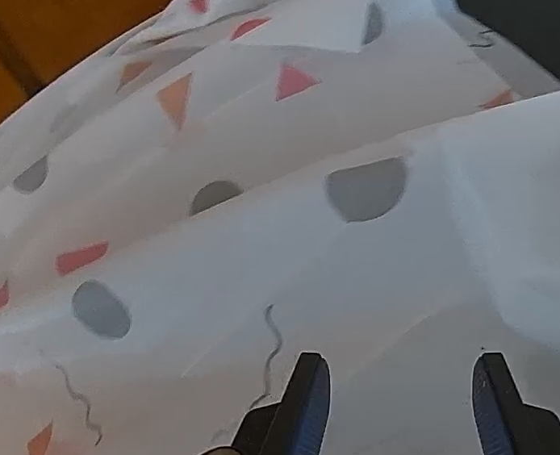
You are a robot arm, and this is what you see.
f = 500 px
the depth at the surface at (230, 330) (cm)? Leave out the unit.
21.0
How far from the camera would you say the surface at (168, 10) is (cm)? Leave out the unit.
33.8
Estimate the distance between the camera and the surface at (322, 171). Give it in cm. Leave out the unit.
18.6
Tell me how far into the scene the surface at (551, 431) sits, measured from the camera. Give it in cm. Leave out the unit.
7.6
Next: the surface at (133, 452) or the surface at (348, 80), which is closer to the camera?
surface at (133, 452)
